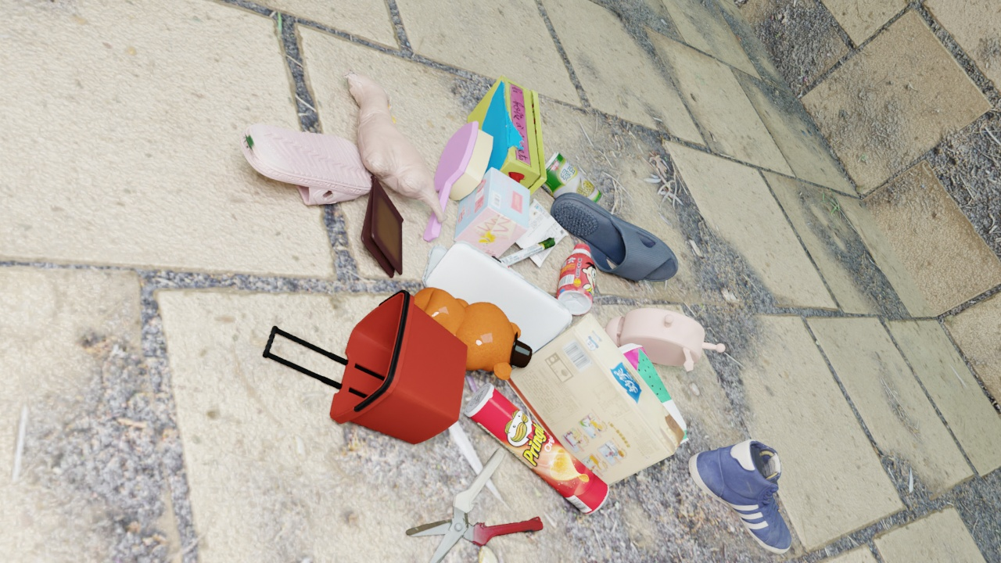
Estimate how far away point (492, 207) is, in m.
1.075
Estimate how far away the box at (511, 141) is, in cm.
121.7
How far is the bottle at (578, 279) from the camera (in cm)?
120.1
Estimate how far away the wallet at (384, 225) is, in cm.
98.1
